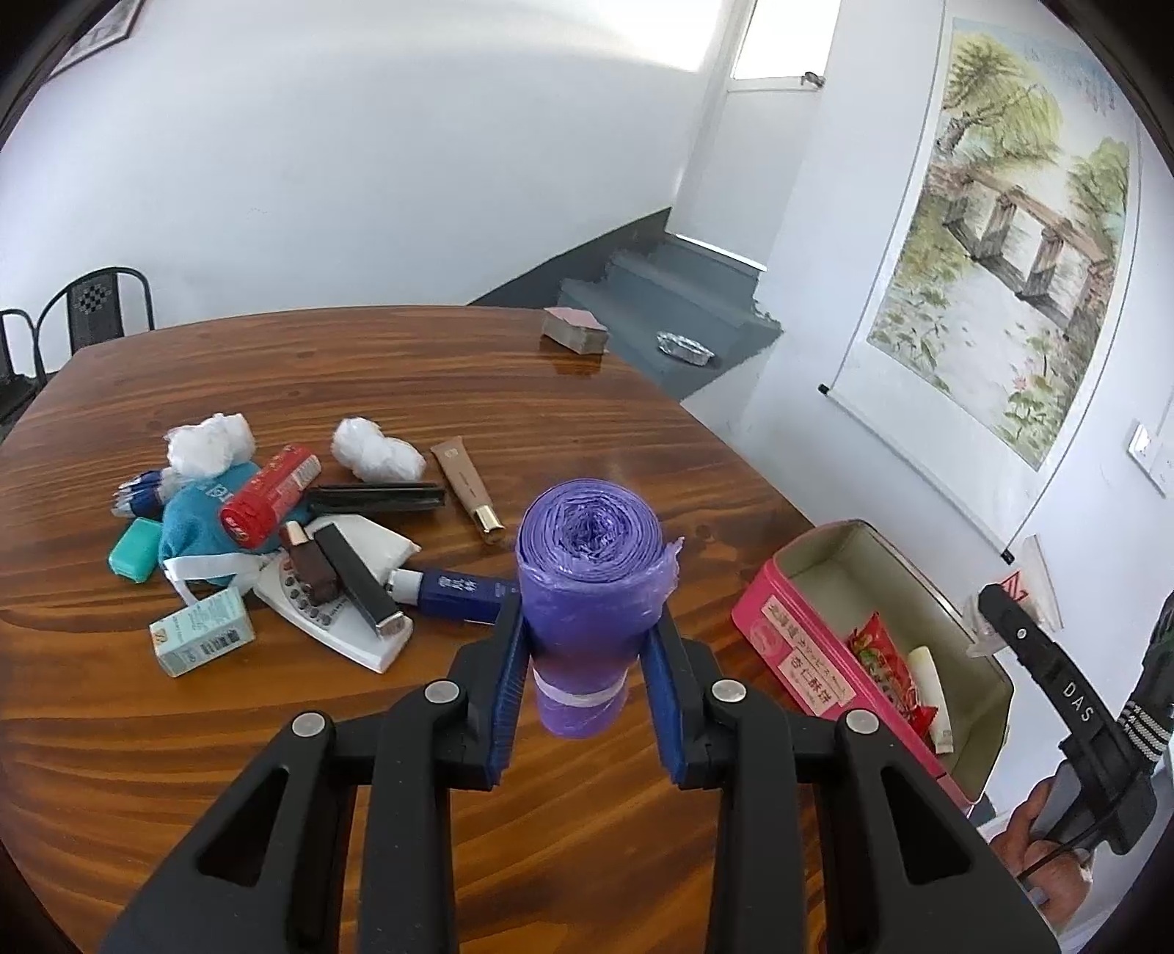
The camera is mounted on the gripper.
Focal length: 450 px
Operator: farther from camera: the purple tube @ (596, 568) or the small pink-topped box?
Robot: The small pink-topped box.
Operator: I'm about to grab the purple tube @ (596, 568). How wide is it? Report lengths in mm.
Robot: Around 30 millimetres.
Operator: Can you tell how far the tan tube @ (450, 452) is from the camera? Report lengths in mm.
Robot: Around 380 millimetres.
